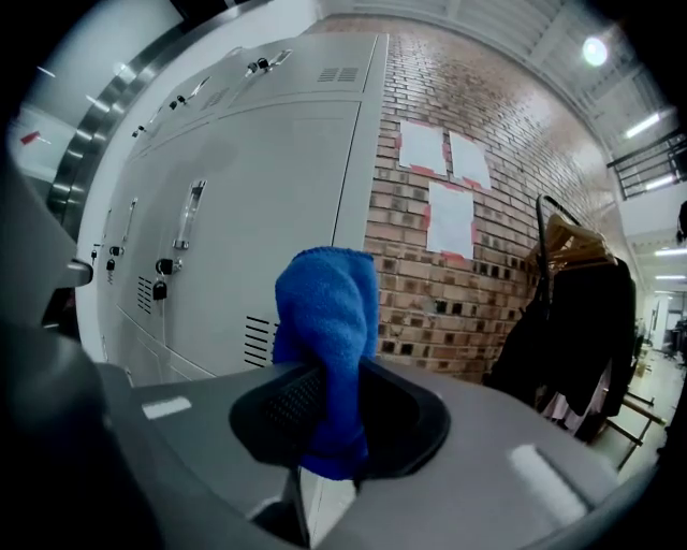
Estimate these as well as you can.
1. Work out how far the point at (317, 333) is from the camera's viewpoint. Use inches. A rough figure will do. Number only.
3
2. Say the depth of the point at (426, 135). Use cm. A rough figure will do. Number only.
59
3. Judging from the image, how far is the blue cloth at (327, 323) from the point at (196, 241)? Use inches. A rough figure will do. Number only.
9
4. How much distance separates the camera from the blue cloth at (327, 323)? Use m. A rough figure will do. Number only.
0.09
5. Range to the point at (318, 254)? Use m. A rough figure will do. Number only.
0.10
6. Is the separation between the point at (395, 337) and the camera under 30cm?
No.
